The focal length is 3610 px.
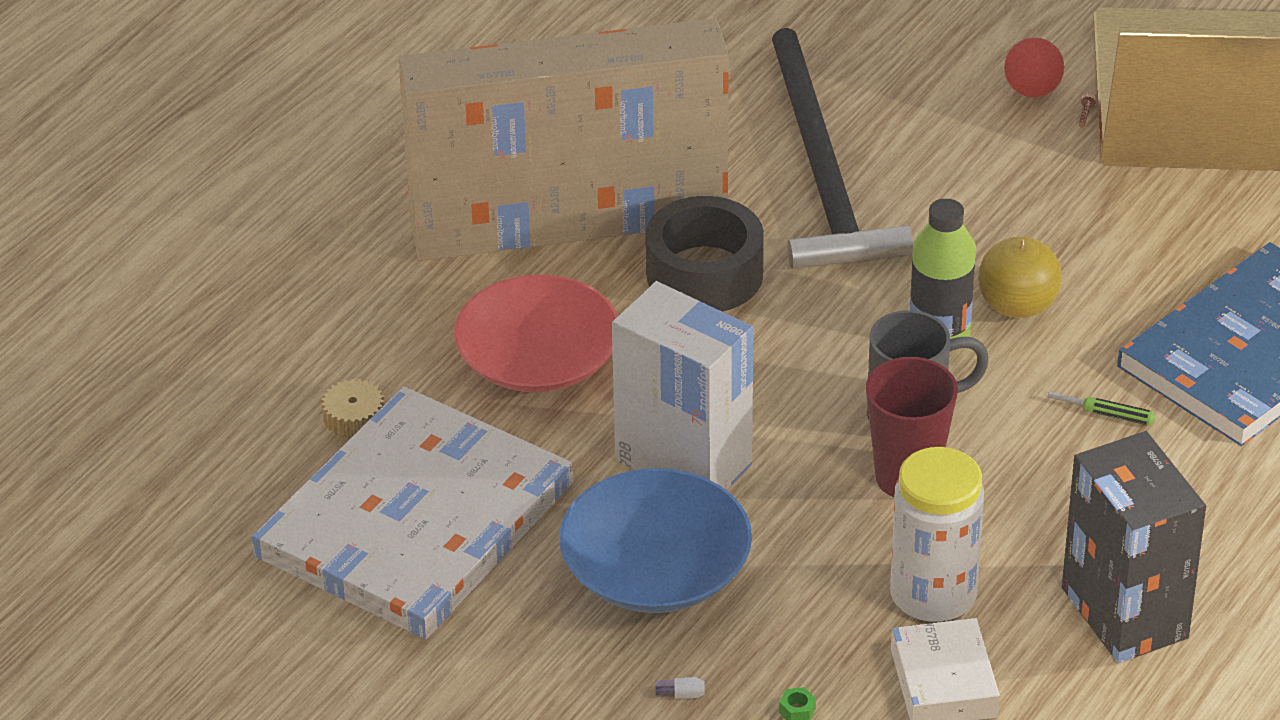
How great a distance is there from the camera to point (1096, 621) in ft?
9.577

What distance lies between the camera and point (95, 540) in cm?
302.2

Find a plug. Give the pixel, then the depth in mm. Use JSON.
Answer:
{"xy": [680, 688], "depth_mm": 2877}

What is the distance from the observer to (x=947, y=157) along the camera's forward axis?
3.375 m

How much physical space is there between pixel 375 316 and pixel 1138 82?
71.5 cm

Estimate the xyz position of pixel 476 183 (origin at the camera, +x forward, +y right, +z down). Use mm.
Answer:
(3226, -146, -158)

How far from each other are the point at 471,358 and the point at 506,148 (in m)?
0.196

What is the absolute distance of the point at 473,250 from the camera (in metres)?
3.279

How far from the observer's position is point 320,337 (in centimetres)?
320.4

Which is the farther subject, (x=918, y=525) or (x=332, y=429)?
(x=332, y=429)

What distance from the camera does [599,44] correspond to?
3.191 m

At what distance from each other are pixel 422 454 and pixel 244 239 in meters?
0.358

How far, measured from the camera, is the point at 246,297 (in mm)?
3244

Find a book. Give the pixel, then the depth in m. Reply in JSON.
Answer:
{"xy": [1219, 350], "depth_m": 3.144}

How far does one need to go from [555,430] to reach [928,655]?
42.1cm

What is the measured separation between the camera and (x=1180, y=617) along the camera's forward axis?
2.900 metres

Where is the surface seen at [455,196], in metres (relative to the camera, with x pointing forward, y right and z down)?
(3.232, -0.165, -0.146)
